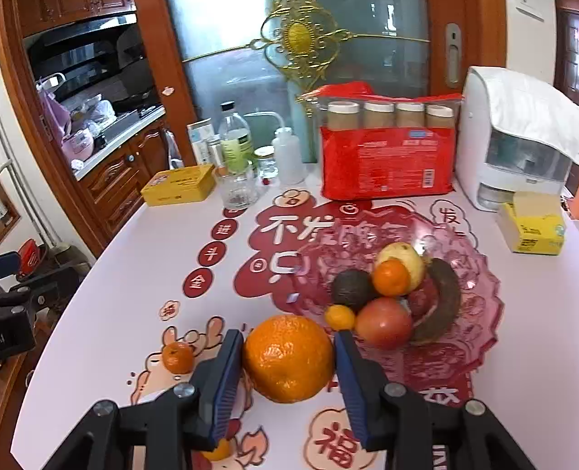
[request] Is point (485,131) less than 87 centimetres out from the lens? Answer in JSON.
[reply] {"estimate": true}
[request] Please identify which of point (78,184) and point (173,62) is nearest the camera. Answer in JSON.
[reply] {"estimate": "point (173,62)"}
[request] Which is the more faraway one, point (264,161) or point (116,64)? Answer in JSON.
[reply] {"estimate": "point (116,64)"}
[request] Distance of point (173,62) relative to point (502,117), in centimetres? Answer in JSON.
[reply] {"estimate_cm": 73.6}
